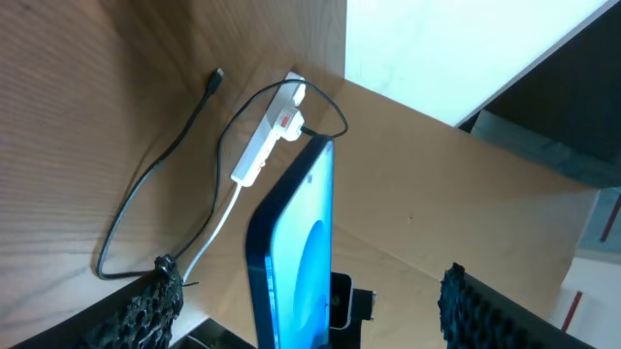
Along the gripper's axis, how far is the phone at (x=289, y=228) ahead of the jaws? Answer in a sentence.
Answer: The forward offset of the phone at (x=289, y=228) from the gripper's fingertips along the gripper's axis is 13 mm.
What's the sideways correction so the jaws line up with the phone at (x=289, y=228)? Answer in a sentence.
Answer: The lateral shift required before the jaws line up with the phone at (x=289, y=228) is 6 mm to the left.
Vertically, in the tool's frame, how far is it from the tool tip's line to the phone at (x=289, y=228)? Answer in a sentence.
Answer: In the end effector frame, the vertical misalignment between the approach axis and the phone at (x=289, y=228) is 12 mm up.
